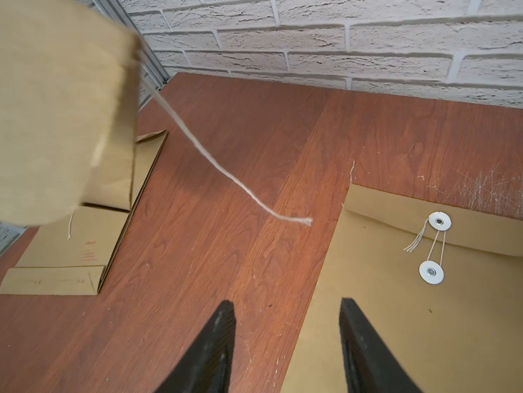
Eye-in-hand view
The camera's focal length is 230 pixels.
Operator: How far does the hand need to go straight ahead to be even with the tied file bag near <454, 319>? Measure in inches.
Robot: Roughly 3.6 in.
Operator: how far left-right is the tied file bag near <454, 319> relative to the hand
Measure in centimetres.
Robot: Approximately 16.6 cm to the right.
